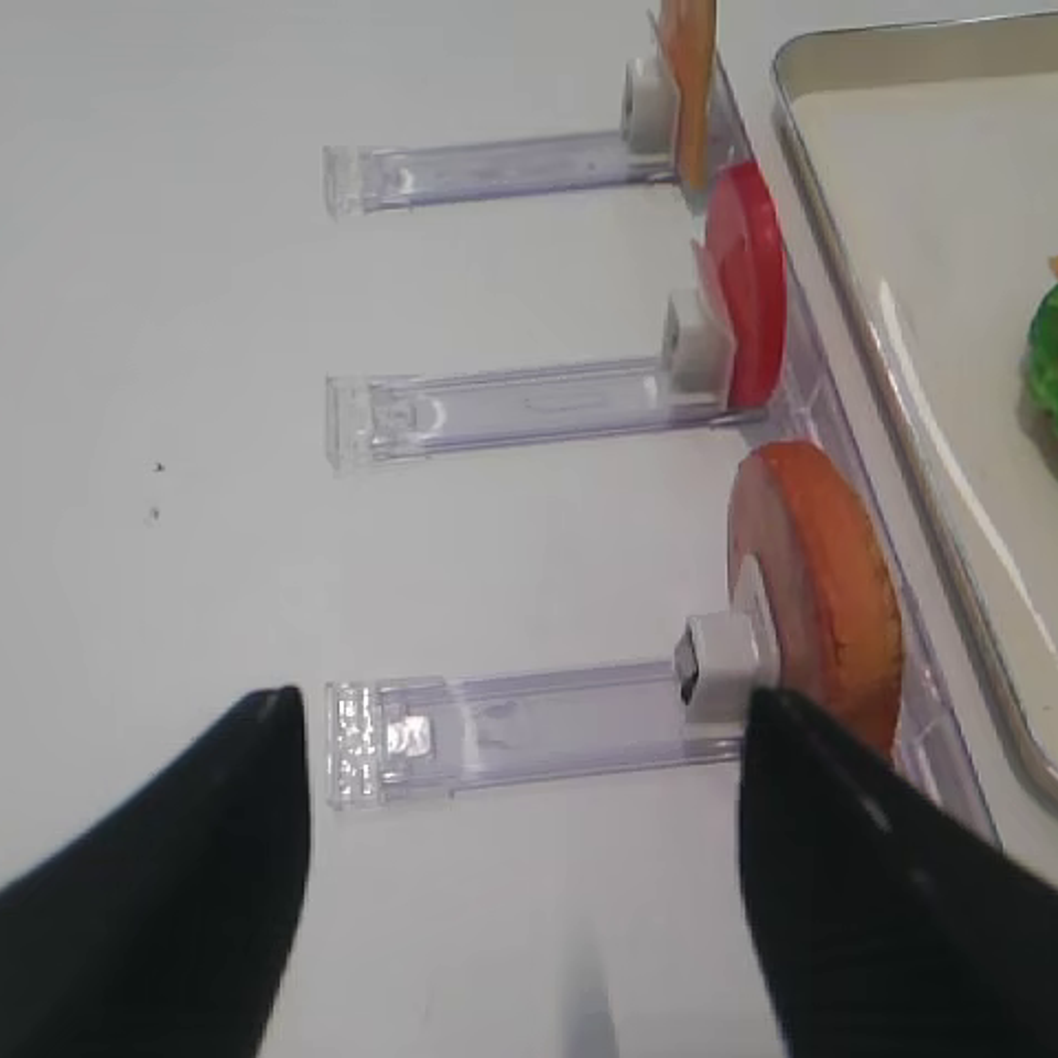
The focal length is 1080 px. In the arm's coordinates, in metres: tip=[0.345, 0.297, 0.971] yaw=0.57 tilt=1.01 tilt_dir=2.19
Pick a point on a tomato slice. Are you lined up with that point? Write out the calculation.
Tomato slice: pixel (746, 289)
Spot straight below the gripper: (578, 1041)
Error right in the picture ≈ 0.065 m
Error up in the picture ≈ 0.208 m
Picture right, in the arm's axes = (cos(yaw), sin(yaw)) = (cos(0.57), sin(0.57)) = (0.842, 0.540)
Picture up, in the arm's axes = (-sin(yaw), cos(yaw)) = (-0.540, 0.842)
Move = error right × picture right + error up × picture up = 0.065 × (0.842, 0.540) + 0.208 × (-0.540, 0.842) = (-0.058, 0.210) m
Goal = tip + move = (0.345, 0.297) + (-0.058, 0.210) = (0.287, 0.507) m
Length of the move = √((-0.058)² + 0.210²) = 0.218 m
Lined up (within 0.02 m)? 0.218 ≥ 0.02, so no
